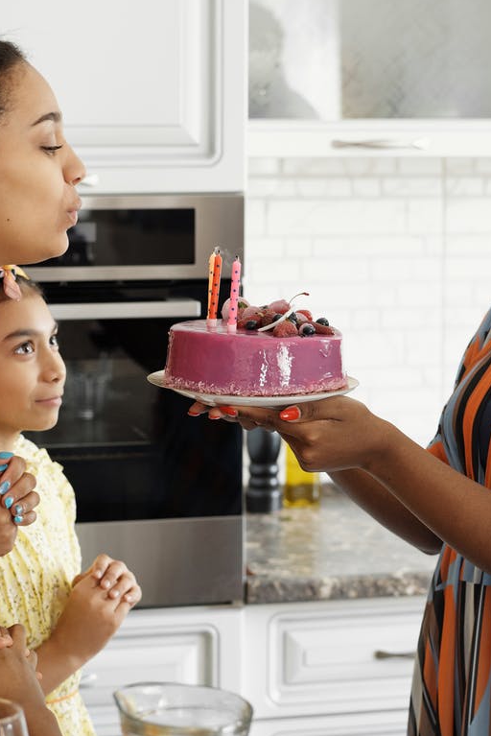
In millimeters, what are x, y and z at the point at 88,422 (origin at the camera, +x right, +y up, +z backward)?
(-287, -100, -2610)

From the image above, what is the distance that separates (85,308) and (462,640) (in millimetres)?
1100

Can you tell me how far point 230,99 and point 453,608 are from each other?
119 cm

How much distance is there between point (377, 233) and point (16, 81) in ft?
5.86

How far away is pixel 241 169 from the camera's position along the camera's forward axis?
2.60 metres

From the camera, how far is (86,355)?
2.58 meters

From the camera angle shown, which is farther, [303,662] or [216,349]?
[303,662]

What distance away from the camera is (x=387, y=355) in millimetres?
3375

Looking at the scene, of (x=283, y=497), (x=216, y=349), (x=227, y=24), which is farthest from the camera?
(x=283, y=497)

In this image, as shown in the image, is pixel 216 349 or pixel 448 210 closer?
pixel 216 349

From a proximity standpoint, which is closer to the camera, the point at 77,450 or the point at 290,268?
the point at 77,450

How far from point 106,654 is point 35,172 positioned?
1.24m

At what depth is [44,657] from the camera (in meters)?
1.92

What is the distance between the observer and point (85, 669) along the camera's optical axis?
2604mm

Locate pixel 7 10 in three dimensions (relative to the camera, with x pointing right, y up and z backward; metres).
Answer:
(-0.42, 0.62, -2.48)

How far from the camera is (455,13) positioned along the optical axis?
112 inches

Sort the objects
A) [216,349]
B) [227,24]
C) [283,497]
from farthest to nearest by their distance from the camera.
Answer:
1. [283,497]
2. [227,24]
3. [216,349]

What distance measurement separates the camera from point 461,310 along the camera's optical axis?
3.41 m

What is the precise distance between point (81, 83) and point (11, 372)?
70 cm

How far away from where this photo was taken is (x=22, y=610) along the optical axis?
1954 millimetres

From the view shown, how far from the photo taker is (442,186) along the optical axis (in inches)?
133

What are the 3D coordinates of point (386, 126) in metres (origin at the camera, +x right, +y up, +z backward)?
(0.28, 0.48, -2.83)

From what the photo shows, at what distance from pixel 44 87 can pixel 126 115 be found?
0.88 meters
